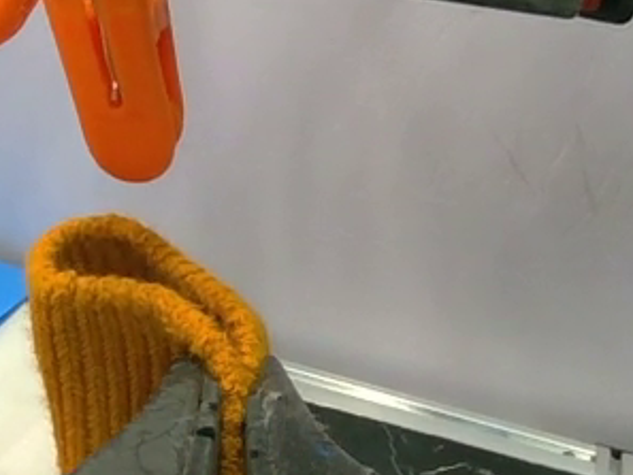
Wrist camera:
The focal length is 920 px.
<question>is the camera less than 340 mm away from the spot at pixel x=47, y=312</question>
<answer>yes</answer>
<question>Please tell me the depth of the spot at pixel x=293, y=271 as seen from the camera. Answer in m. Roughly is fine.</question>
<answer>0.72</answer>
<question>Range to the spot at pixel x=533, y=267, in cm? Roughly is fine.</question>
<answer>67</answer>
